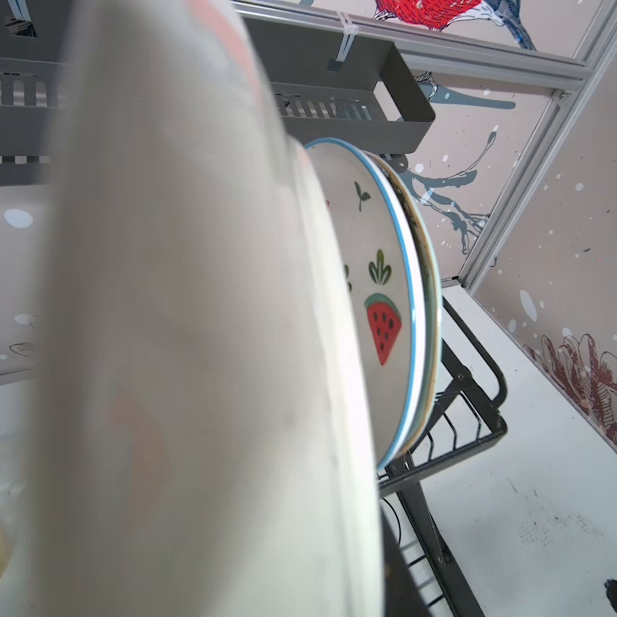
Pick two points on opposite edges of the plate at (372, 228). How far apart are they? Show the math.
True size ≈ 13.3 cm
Edge pixels: (348, 143), (412, 425)
Size in the image = √((412 - 348)² + (425 - 143)²) = 289 px
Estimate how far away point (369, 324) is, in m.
0.204
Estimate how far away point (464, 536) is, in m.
0.433
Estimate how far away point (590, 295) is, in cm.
62.2
